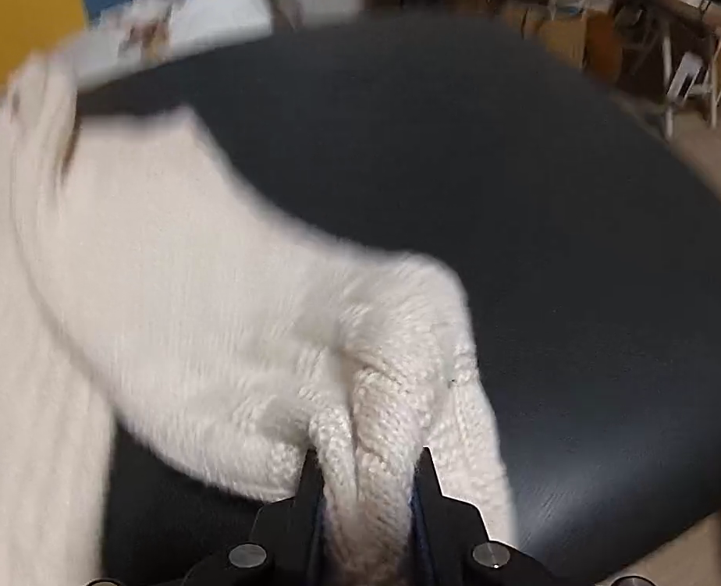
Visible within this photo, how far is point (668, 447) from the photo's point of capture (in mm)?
155

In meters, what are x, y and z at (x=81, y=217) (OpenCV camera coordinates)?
(-0.171, -0.050, 0.258)

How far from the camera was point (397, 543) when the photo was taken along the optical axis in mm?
97

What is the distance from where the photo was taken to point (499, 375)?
0.585 feet

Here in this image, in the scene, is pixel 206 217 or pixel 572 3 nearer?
pixel 206 217

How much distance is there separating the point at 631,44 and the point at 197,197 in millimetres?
1688

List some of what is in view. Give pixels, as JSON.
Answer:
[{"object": "round black table", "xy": [566, 258]}]

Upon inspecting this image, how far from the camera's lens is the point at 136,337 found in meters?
0.21

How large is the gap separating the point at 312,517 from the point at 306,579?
0.02 meters

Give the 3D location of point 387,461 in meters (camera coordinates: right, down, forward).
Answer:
(0.006, 0.040, 0.110)

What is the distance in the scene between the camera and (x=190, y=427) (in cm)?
17.6

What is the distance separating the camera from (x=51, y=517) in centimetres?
15.1

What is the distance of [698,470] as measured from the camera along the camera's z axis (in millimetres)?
150

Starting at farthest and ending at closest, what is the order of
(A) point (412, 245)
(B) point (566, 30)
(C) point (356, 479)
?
(B) point (566, 30) > (A) point (412, 245) > (C) point (356, 479)

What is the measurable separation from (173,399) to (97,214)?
0.468ft

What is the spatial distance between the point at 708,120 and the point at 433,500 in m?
1.94

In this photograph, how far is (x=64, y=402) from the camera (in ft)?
0.64

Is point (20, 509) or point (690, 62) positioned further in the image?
point (690, 62)
